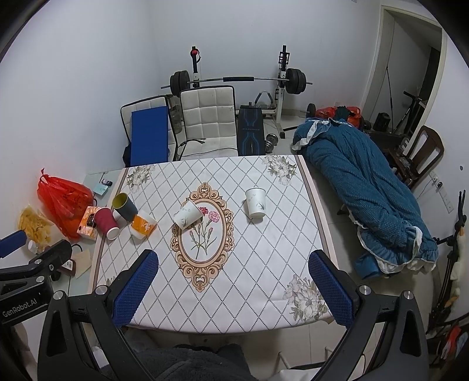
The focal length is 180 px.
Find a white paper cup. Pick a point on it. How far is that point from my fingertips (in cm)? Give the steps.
Where the fingertips would meet: pixel (234, 248), depth: about 12.9 cm
White paper cup: pixel (254, 195), depth: about 61.4 cm
Forward = object depth - fingertip depth = 61.4 - 12.9 = 48.5 cm
Right of the fingertips: about 7.5 cm
Down from the fingertips: about -4.8 cm
Distance = sqrt(forward^2 + right^2 + down^2) = sqrt(48.5^2 + 7.5^2 + (-4.8)^2) = 49.3 cm
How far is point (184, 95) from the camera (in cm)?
115.4
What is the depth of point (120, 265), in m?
0.531
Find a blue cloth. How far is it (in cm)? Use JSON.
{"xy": [380, 201], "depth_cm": 97.7}
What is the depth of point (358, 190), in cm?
110.9
